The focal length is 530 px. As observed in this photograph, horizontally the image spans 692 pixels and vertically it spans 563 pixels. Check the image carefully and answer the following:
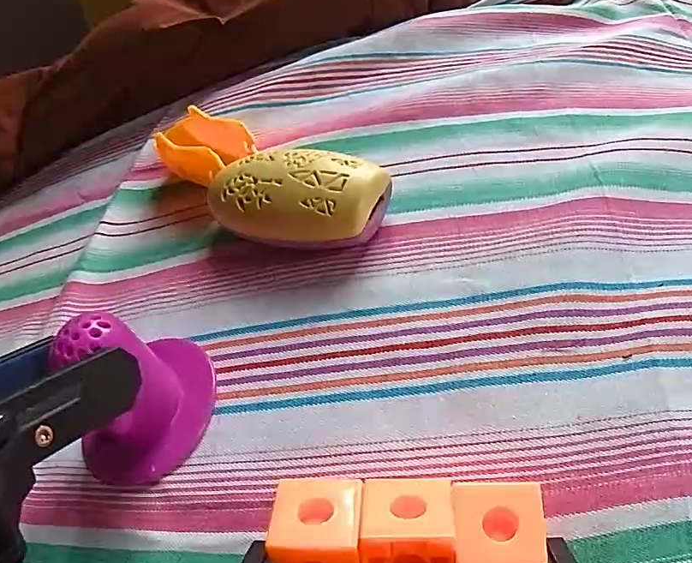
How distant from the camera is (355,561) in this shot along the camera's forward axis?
96mm

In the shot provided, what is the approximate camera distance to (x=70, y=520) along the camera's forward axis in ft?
0.481

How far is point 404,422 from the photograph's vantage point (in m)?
0.140

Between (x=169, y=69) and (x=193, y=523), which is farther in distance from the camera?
(x=169, y=69)

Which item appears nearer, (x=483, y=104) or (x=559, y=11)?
(x=483, y=104)

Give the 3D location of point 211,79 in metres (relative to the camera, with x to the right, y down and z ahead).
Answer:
(-0.089, -0.137, 0.326)

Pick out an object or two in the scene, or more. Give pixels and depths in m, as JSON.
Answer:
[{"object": "striped bedspread", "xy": [667, 293], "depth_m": 0.144}, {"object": "purple toy", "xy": [162, 413], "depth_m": 0.155}]

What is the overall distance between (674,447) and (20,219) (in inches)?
14.52

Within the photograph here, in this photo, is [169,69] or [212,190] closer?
[212,190]

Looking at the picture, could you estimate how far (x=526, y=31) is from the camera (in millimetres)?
280

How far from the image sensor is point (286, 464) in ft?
0.465

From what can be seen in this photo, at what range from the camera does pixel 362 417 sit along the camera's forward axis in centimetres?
14.5

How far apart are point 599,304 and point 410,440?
0.072 metres

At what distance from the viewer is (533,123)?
0.217 metres

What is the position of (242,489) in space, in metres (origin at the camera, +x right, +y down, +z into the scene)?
(-0.030, 0.057, 0.139)

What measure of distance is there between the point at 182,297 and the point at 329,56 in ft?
0.568

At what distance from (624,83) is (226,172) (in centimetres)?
19.2

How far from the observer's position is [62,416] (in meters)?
0.109
